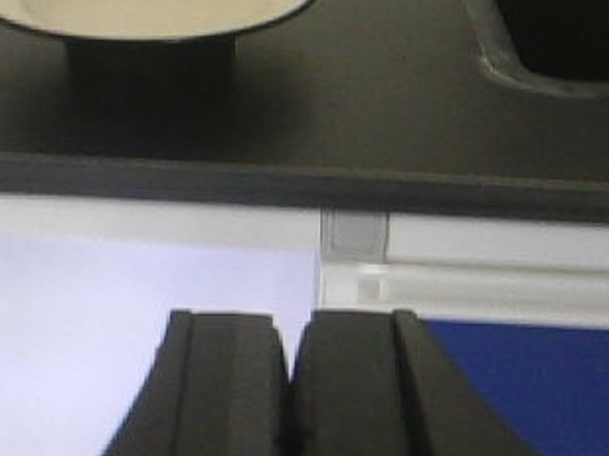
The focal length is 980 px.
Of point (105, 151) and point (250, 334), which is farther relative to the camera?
point (105, 151)

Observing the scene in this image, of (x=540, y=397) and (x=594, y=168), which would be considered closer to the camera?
(x=594, y=168)

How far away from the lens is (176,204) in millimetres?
543

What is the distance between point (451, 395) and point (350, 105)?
502mm

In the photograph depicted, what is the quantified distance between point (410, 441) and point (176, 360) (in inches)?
1.09

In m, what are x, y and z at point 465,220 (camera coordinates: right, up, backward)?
(0.090, 0.005, -0.553)

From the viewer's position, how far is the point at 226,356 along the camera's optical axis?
4.39 inches

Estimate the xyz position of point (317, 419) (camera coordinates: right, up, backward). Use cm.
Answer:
(0.1, -1.9, -10.2)

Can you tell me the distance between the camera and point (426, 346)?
0.372ft

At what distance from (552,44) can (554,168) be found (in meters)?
0.535

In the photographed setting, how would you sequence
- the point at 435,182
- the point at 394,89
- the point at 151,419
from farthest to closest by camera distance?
the point at 394,89, the point at 435,182, the point at 151,419

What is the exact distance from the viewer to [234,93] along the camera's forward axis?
0.605 m

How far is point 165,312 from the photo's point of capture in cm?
106.7

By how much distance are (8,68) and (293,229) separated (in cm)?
22.3

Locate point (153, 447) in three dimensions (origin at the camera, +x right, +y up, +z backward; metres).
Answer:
(-0.014, -0.021, -0.095)

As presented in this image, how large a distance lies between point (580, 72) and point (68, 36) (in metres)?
0.657

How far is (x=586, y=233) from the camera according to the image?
551 millimetres

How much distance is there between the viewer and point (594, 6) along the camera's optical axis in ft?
3.313

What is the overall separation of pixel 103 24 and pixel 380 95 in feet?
0.615

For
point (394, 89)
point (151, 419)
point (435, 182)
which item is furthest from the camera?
point (394, 89)

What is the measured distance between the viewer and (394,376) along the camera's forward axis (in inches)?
4.33

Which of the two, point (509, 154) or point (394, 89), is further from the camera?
point (394, 89)

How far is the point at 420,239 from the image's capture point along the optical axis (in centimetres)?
56.5
